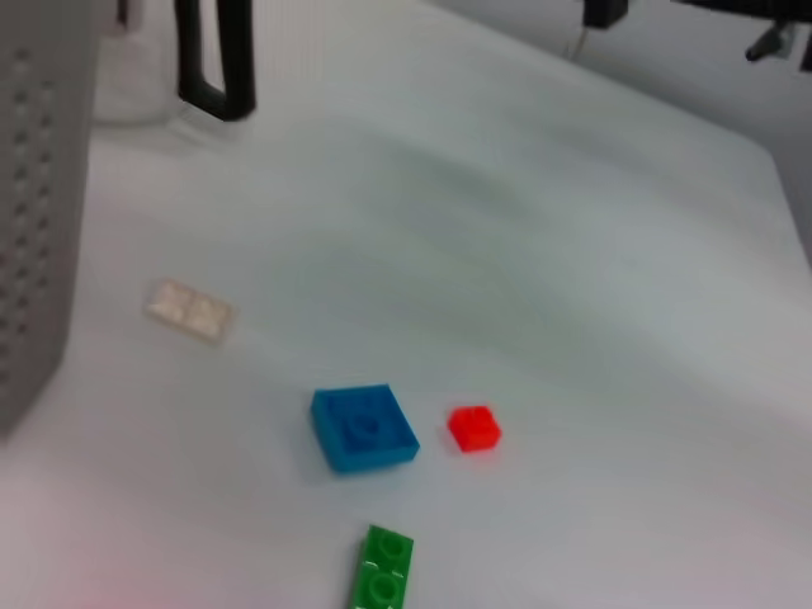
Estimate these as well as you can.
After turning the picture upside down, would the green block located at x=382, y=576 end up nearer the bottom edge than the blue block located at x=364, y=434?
no
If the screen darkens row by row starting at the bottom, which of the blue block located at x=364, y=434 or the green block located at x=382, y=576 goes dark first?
the green block
